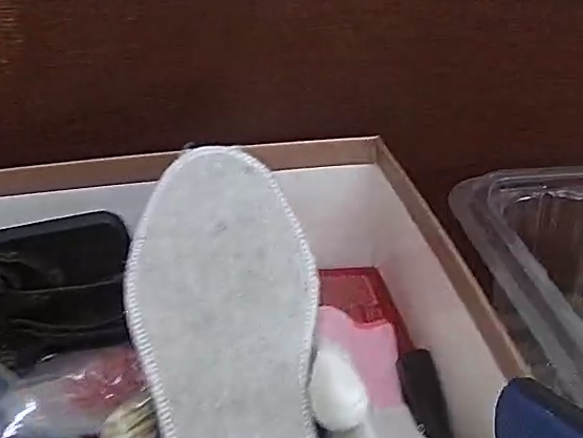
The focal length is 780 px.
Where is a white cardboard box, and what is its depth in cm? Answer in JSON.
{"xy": [417, 226], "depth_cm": 36.4}
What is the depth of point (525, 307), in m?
0.294
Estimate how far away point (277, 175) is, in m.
0.418
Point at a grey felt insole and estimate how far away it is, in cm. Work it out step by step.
Position in the image: (228, 353)
Edge pixels: (149, 390), (307, 368)
Apparent span = √((307 − 149)² + (390 − 368)²) = 160 px
Physical span ≈ 5.8 cm
Depth = focal length × physical span ÷ apparent span = 780 × 5.8 ÷ 160 = 28.3 cm
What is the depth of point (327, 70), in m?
0.407
